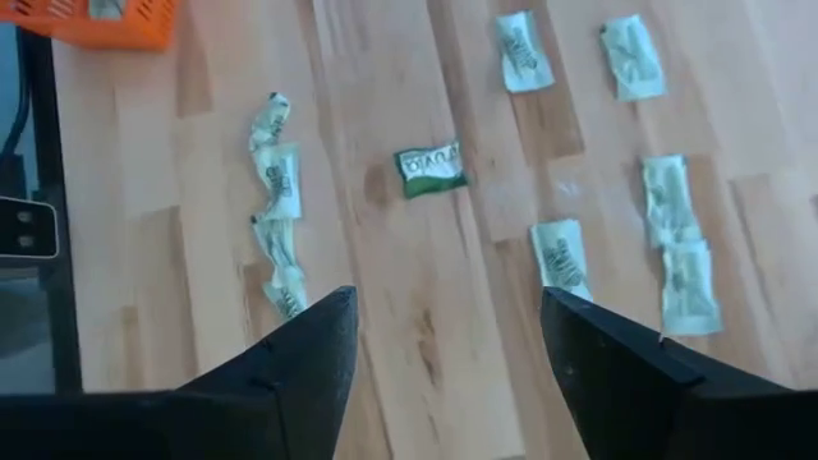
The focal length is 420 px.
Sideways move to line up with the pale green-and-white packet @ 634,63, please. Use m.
Right 0.146m.
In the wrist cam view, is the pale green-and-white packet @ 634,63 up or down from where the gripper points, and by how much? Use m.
Up 0.065m.
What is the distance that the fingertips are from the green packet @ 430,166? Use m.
0.200m.
